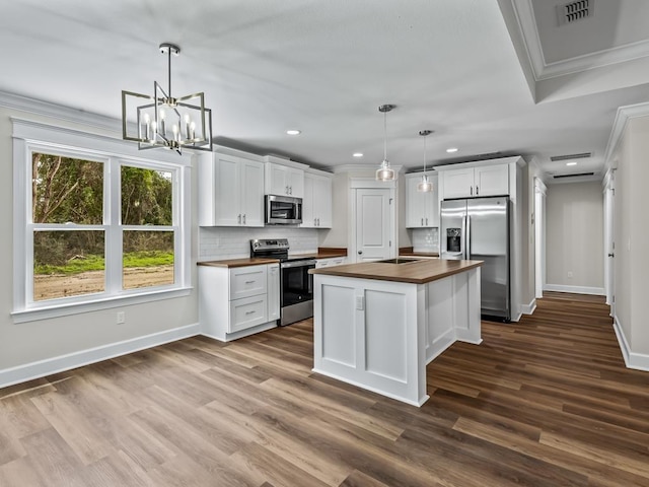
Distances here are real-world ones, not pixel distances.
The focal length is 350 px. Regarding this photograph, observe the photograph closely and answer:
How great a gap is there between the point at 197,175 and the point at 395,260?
105 inches

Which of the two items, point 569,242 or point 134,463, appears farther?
point 569,242

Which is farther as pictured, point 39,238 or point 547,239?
point 547,239

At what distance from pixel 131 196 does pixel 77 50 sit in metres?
1.82

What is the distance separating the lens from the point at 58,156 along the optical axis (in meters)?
3.28

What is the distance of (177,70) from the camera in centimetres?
249

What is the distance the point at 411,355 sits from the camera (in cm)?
255

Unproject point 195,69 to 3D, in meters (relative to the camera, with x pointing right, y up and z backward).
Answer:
(-0.92, 1.23, -2.48)

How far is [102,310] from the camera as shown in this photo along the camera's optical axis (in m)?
3.51

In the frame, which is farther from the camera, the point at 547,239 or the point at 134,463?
the point at 547,239

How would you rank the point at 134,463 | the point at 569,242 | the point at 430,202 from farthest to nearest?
1. the point at 569,242
2. the point at 430,202
3. the point at 134,463

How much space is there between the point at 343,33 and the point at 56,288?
334cm

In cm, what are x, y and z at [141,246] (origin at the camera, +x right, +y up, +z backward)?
(-205, -3, -391)

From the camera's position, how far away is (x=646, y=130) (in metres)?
3.13

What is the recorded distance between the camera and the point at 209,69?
2490 millimetres

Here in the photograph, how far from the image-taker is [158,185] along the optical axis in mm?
4090

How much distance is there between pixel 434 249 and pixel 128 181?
4.92 meters

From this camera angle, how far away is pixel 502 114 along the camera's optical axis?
3414 millimetres

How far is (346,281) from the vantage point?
2883 millimetres

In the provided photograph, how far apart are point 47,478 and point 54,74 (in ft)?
8.60

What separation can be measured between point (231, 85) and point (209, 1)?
98cm

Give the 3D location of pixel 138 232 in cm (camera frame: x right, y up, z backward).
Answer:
(-206, 12, -387)

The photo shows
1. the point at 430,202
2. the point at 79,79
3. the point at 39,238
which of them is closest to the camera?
the point at 79,79
